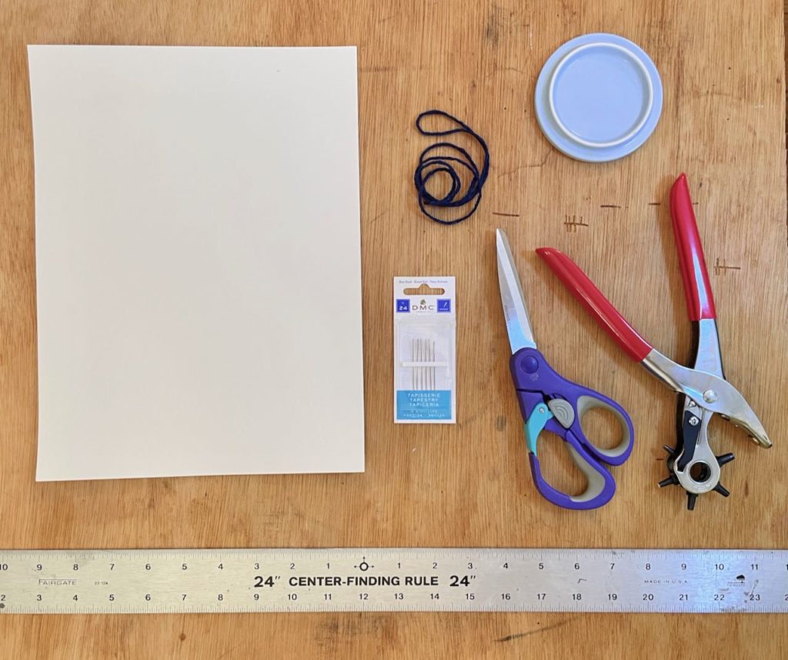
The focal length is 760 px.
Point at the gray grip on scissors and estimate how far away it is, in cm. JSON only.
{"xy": [625, 427], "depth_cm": 53.6}
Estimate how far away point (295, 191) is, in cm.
54.5
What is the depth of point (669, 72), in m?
0.548
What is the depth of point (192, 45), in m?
0.552
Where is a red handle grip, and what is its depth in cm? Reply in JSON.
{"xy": [691, 253], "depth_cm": 52.4}
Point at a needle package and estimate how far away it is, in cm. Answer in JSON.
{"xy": [424, 351], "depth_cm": 54.8}
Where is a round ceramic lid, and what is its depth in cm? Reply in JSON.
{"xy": [599, 98], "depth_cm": 54.2}
